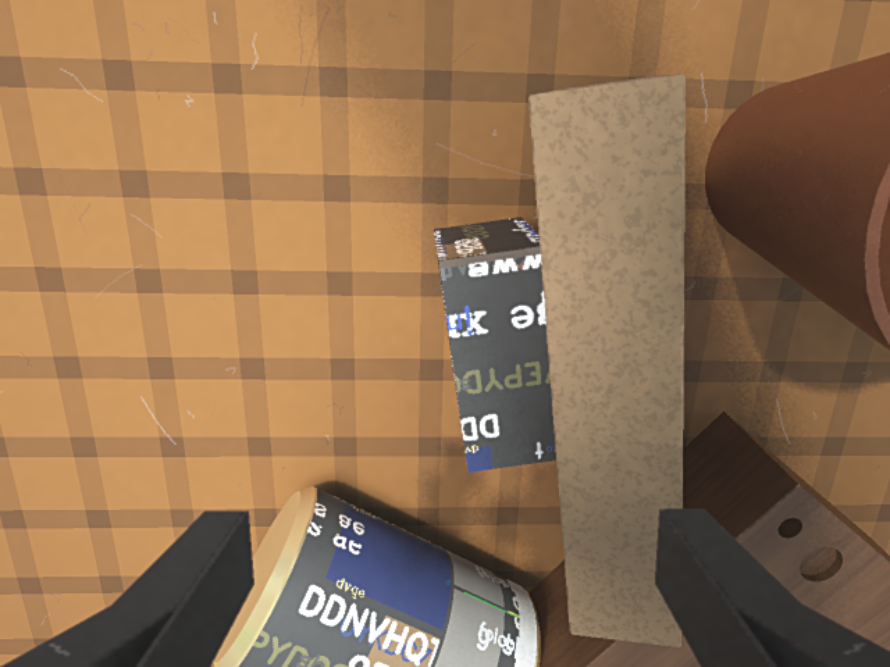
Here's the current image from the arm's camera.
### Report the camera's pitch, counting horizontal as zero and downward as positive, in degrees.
70°

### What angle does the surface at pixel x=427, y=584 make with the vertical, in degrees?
17°

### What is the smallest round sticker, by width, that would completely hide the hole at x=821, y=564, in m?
0.016 metres

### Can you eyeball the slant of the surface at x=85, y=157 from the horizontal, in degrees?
0°

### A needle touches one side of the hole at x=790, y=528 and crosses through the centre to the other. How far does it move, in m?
0.009 metres

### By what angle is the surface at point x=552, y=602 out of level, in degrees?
90°

